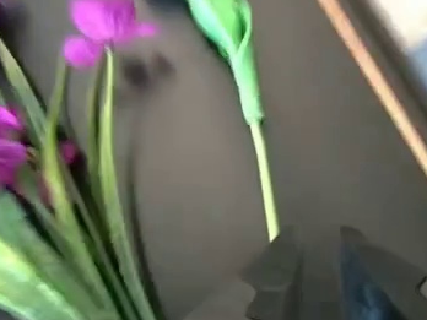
Range to the point at <135, 288>?
Answer:
6.7 in
Depth of the thin stem at pixel <245, 84> from the viewer?
Answer:
7.2 in
I'd like the distance from the camera to the point at <404, 68>.
Answer:
7.4 in
